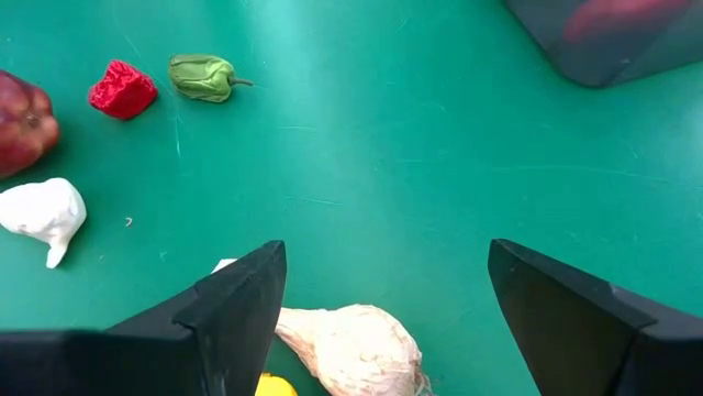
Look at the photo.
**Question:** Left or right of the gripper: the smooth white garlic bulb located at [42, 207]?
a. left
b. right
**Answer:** a

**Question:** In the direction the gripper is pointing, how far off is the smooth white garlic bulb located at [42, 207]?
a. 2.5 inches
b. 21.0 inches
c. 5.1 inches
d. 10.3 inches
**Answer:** a

